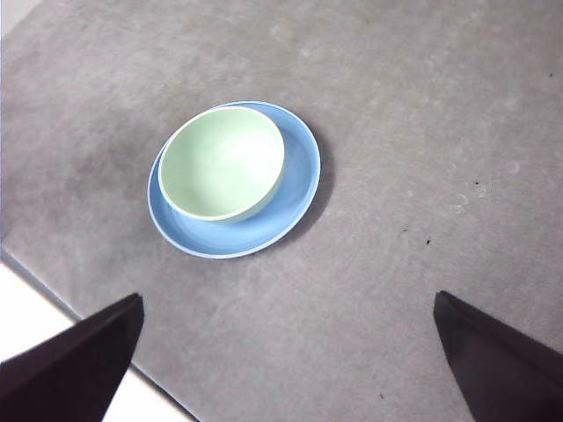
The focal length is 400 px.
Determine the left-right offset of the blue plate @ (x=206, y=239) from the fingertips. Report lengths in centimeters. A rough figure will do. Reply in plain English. Compared with the fingertips, the blue plate @ (x=206, y=239) sits off to the side by 9 cm left.
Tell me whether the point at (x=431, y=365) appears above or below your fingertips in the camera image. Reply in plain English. The point at (x=431, y=365) appears below the fingertips in the camera image.
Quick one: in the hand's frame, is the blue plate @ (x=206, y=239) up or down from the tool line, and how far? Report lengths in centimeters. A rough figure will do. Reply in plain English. The up/down move of the end effector in its own frame that lines it up with the blue plate @ (x=206, y=239) is 11 cm down.
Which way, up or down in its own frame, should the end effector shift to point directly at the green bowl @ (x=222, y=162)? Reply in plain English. To aim directly at the green bowl @ (x=222, y=162), the end effector must shift, in its own frame, down.
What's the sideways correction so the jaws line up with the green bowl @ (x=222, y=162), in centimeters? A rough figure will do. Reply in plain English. The lateral offset of the green bowl @ (x=222, y=162) from the gripper fingertips is 8 cm left.
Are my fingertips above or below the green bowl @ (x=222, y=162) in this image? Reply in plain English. The fingertips appear below the green bowl @ (x=222, y=162) in the image.
